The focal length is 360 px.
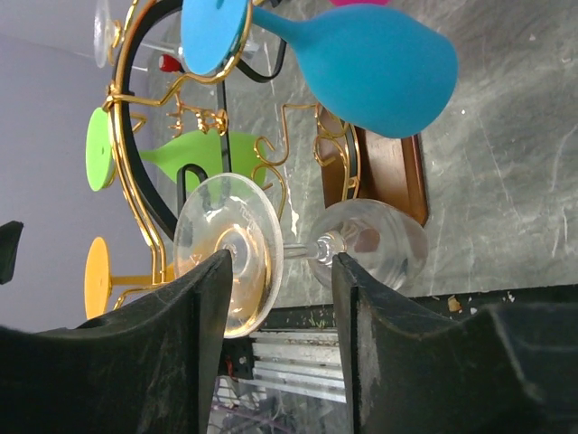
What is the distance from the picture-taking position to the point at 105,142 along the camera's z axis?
31.5cm

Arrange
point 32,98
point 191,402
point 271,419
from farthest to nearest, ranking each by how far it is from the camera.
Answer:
point 32,98, point 271,419, point 191,402

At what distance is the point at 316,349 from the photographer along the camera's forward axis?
0.494 m

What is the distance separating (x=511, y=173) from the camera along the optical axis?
0.317 m

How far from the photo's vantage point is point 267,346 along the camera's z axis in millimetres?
577

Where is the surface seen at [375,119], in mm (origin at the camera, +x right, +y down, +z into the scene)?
(54, -65, 243)

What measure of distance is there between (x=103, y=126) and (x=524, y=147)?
1.225 feet

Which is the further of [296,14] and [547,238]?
[296,14]

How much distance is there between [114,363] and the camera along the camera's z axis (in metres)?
0.057

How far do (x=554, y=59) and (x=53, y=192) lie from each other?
0.928m

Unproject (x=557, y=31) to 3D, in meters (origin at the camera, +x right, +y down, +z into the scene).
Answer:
(0.218, -0.152, 0.292)

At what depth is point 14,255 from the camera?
1.384ft

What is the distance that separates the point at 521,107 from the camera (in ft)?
1.021

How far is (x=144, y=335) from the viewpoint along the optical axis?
0.220ft

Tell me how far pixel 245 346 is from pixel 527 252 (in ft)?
1.515

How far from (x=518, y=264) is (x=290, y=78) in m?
0.397

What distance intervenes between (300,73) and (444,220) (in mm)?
304

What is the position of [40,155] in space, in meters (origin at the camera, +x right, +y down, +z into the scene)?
(-0.585, -0.134, 0.803)

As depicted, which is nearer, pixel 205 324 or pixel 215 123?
pixel 205 324

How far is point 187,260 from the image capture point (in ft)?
0.556

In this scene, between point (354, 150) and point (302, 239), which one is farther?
point (302, 239)

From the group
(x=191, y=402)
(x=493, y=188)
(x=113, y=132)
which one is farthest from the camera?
(x=493, y=188)

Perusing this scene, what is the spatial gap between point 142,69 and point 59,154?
0.355m
